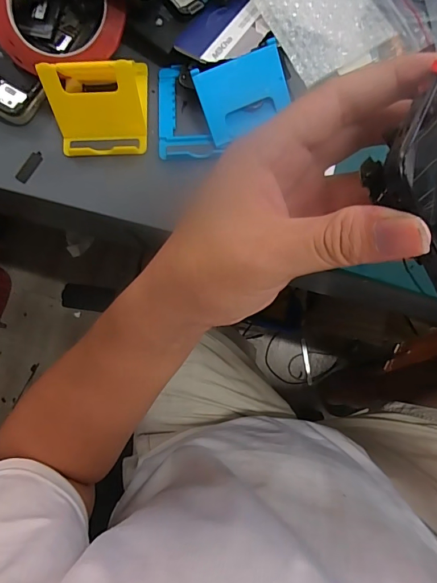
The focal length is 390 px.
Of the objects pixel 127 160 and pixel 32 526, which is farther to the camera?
pixel 127 160

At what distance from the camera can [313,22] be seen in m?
0.30

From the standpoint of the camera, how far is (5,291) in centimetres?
101.7

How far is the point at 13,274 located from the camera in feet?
3.41

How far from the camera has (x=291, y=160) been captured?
0.18m

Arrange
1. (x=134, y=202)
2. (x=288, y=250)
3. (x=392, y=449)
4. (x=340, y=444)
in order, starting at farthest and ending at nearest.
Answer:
(x=392, y=449) > (x=340, y=444) > (x=134, y=202) > (x=288, y=250)

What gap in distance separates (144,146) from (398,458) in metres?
0.49

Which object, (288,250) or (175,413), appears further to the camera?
(175,413)

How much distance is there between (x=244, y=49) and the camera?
30.4 centimetres

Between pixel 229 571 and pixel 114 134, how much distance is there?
31.8cm

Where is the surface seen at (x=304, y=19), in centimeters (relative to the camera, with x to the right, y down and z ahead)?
(6.7, -21.2, 30.3)

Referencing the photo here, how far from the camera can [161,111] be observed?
327 mm

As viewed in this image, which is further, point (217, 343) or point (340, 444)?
point (217, 343)

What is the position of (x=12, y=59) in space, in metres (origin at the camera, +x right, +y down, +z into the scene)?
(-0.168, -0.189, 0.317)

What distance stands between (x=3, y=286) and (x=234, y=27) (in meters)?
0.92

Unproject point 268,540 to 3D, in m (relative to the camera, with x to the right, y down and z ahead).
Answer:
(0.031, 0.153, 0.238)

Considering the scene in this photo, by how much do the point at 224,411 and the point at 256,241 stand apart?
404 millimetres

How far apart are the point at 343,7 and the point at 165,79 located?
153mm

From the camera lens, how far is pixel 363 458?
1.495 feet

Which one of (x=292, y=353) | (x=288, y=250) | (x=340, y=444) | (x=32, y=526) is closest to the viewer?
(x=288, y=250)

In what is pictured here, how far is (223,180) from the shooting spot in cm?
18.1

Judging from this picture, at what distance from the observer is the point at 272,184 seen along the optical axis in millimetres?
177

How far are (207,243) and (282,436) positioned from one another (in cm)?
32.0
